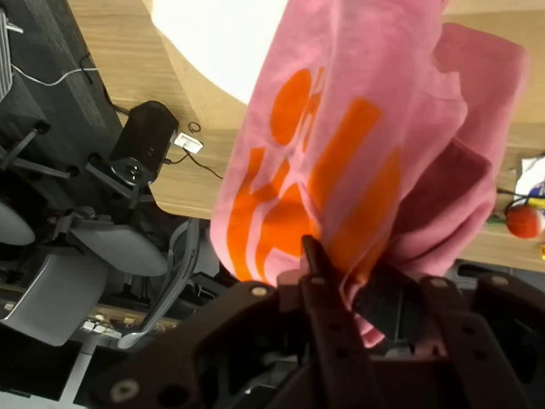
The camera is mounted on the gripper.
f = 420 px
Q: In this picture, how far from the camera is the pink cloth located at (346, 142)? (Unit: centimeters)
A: 14.3
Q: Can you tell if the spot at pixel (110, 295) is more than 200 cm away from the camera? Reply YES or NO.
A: YES
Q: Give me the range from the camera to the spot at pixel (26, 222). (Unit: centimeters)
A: 224.2
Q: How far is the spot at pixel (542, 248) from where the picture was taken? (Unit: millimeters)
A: 1137
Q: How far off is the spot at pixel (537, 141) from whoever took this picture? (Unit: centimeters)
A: 85.2
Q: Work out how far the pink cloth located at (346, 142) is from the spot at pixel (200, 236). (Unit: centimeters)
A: 188.3
